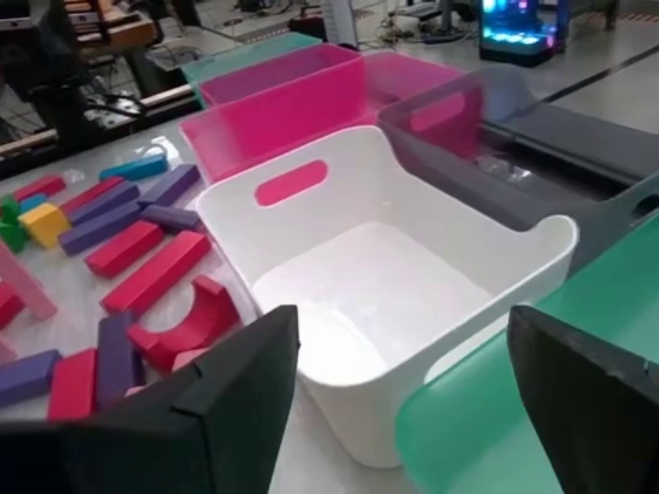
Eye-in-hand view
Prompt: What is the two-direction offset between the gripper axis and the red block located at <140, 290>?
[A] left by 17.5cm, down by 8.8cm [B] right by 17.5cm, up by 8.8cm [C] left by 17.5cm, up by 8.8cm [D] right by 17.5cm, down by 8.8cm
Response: [A] left by 17.5cm, down by 8.8cm

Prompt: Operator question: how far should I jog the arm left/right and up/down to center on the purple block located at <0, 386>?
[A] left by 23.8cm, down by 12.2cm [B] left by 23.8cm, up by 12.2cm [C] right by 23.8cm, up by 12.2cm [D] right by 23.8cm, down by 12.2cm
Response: [A] left by 23.8cm, down by 12.2cm

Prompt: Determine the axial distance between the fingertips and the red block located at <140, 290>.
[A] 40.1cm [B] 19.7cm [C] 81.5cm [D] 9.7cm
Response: [B] 19.7cm

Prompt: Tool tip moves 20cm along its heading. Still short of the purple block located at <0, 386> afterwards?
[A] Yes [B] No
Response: [B] No

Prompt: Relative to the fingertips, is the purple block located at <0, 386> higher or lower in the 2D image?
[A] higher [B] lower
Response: [B] lower

